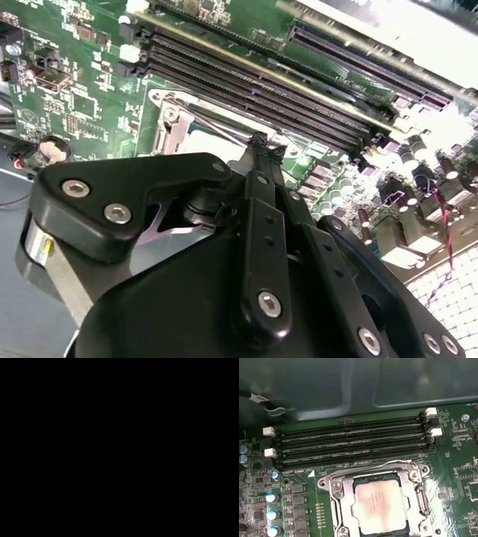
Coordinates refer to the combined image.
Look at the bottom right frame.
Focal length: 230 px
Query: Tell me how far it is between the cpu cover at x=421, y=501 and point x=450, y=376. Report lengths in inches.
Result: Looks like 4.2 in.
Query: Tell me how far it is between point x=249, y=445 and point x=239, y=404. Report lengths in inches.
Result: Looks like 1.8 in.
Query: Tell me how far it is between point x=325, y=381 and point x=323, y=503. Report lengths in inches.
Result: Looks like 4.0 in.
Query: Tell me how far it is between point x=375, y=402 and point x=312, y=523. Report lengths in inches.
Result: Looks like 4.8 in.
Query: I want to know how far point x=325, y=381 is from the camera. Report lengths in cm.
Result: Roughly 18.1 cm.
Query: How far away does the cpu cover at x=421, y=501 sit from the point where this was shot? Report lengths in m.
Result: The cpu cover at x=421, y=501 sits about 0.201 m away.
